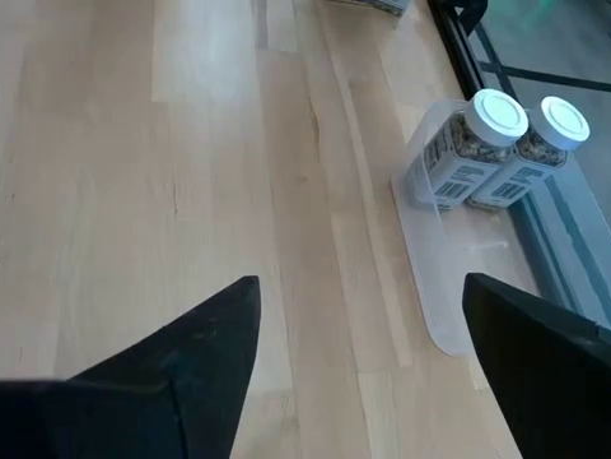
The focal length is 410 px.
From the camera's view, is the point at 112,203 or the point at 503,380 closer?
the point at 503,380

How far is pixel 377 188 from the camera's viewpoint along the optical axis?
370 mm

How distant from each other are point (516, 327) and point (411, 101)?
395 millimetres

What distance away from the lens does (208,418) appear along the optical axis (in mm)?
73

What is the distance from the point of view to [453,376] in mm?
308

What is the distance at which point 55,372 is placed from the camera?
24.1 cm

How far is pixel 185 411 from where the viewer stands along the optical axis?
0.210 feet

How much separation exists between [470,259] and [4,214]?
1.157 ft

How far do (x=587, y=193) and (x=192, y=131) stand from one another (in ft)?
1.087

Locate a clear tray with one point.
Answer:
(550, 273)

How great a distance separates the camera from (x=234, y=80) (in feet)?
1.249

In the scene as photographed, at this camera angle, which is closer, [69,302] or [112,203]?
[69,302]

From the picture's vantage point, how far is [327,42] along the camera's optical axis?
0.443 metres

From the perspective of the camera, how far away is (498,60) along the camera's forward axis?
6.868ft

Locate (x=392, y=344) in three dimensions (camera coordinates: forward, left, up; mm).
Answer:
(306, -65, -86)

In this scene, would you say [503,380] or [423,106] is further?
[423,106]

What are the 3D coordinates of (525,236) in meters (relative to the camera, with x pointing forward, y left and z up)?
(0.381, -0.206, -0.007)

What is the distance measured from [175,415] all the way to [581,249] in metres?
0.380
